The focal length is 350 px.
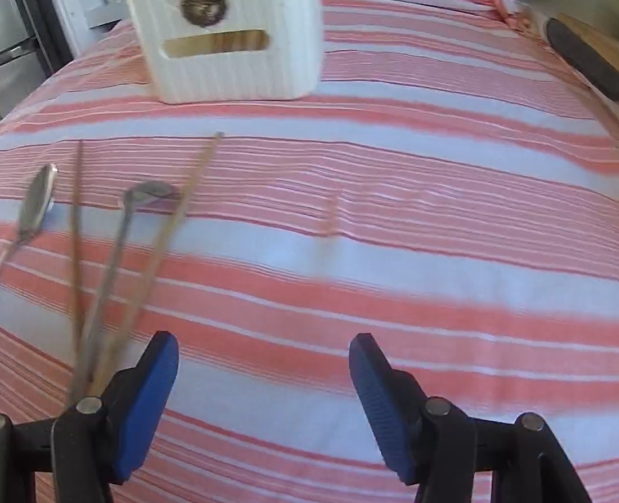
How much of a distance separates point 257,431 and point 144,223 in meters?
0.144

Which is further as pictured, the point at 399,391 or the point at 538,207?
the point at 538,207

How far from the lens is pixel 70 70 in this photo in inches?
17.05

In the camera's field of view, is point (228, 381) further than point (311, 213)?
No

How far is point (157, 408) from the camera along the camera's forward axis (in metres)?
0.084

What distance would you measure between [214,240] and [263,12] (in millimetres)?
180

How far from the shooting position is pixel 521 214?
0.195m

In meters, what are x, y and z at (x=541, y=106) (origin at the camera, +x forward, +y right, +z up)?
(0.275, 0.245, 0.144)

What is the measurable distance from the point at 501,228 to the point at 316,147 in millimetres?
136

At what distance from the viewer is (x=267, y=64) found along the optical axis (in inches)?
10.04

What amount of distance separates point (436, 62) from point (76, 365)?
0.418m

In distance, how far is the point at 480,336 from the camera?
0.490 ft

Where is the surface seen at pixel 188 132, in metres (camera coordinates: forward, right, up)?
(0.259, -0.096, 0.098)

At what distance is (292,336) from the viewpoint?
15.4cm

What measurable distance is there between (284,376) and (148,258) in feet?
0.338

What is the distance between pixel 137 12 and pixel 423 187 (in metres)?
0.269

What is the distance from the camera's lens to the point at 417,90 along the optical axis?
28.7 centimetres

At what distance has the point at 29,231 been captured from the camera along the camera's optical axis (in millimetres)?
198

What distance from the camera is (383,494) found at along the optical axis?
110mm

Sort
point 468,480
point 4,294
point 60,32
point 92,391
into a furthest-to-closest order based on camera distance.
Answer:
point 60,32 → point 4,294 → point 92,391 → point 468,480

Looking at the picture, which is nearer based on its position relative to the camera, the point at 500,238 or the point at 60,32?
the point at 500,238

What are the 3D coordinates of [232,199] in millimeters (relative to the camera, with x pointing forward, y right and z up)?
(207, -47, 32)

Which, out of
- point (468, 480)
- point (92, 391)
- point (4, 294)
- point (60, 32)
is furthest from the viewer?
point (60, 32)
